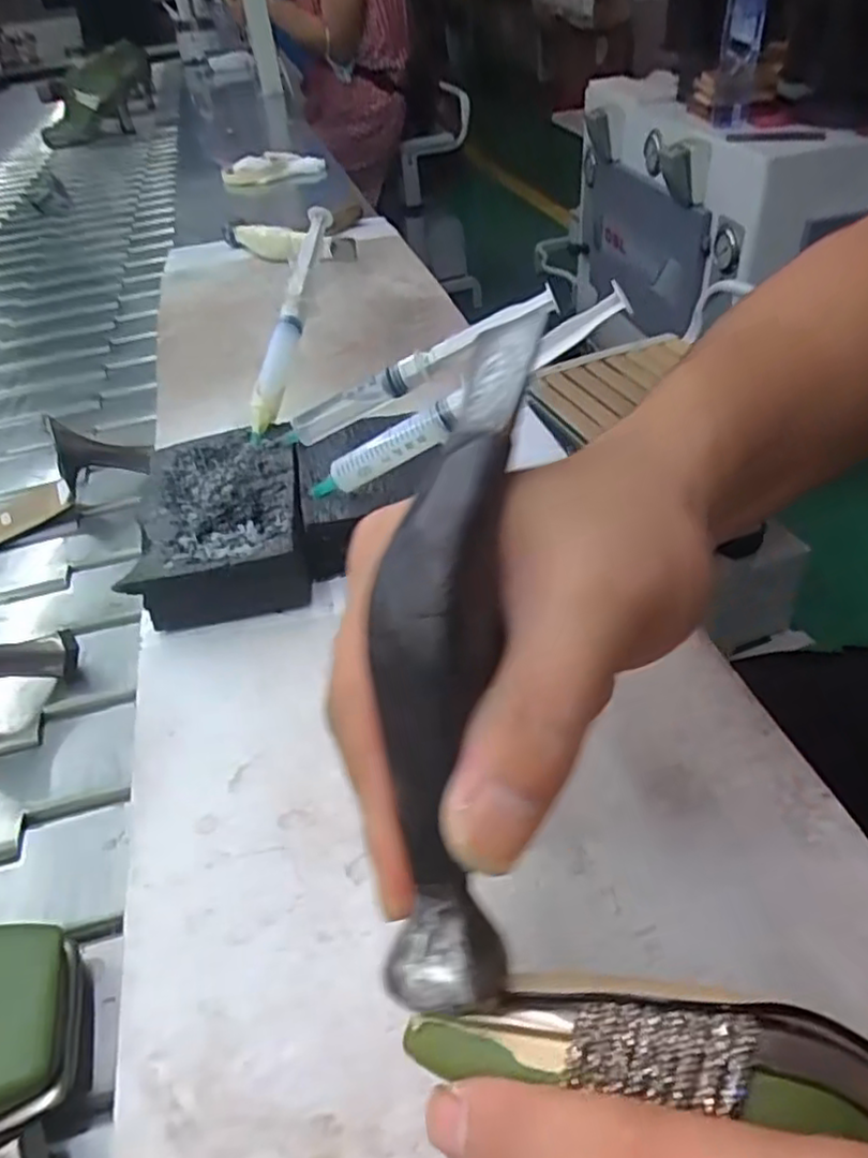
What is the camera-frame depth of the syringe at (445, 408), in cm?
33.0
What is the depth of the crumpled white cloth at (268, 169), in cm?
106.5
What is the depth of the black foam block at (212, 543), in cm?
38.4
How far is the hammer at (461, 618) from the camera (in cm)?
16.9
